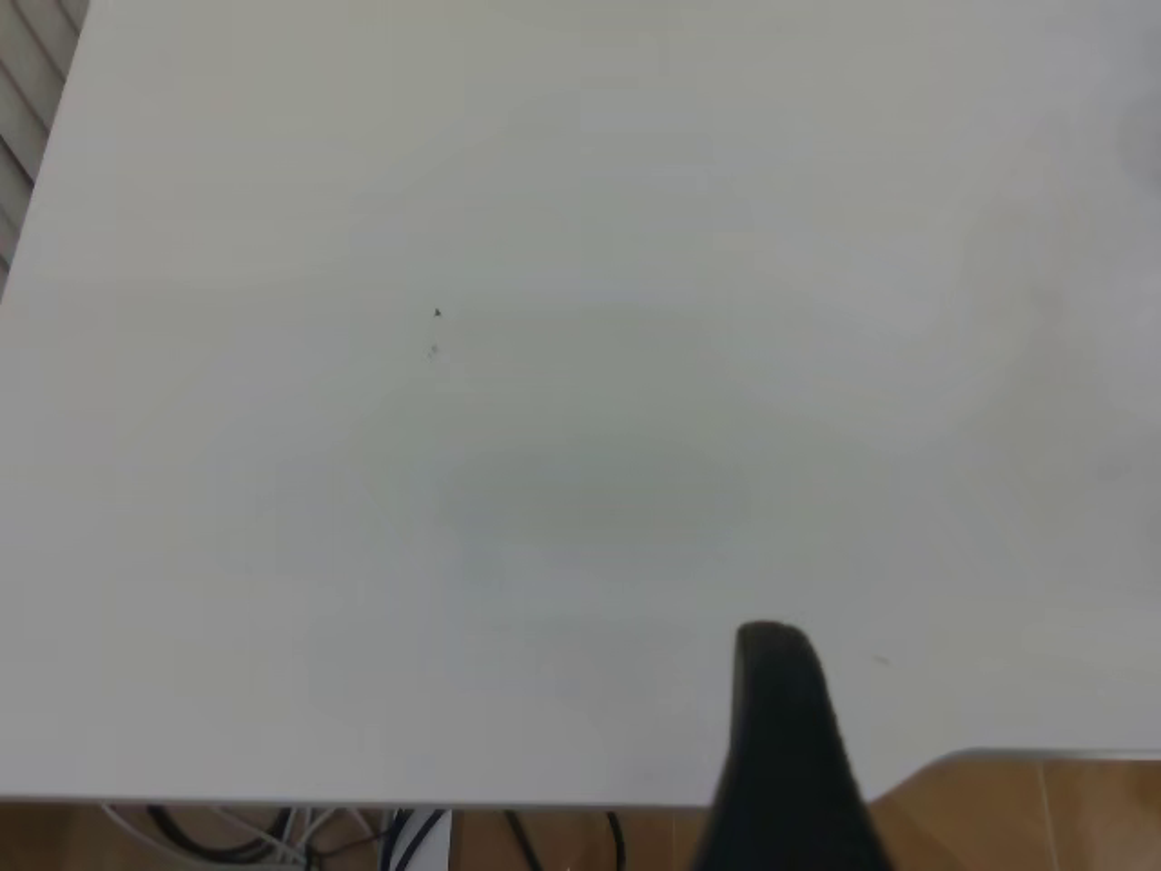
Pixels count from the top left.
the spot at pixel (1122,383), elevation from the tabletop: 0 cm
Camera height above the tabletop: 47 cm
